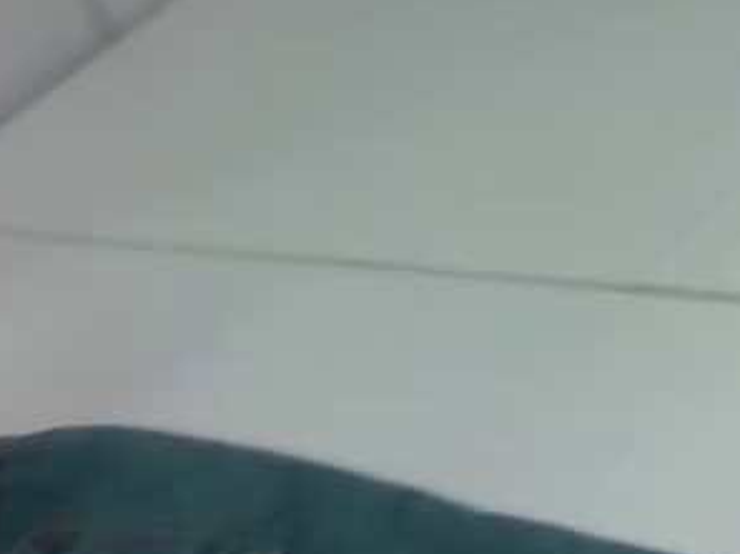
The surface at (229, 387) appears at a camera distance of 0.576 m.
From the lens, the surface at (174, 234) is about 0.726 m away.
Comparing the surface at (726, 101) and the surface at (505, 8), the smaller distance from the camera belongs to the surface at (726, 101).
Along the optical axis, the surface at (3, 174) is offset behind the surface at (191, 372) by 0.308 m.
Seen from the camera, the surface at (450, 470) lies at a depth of 0.461 m.
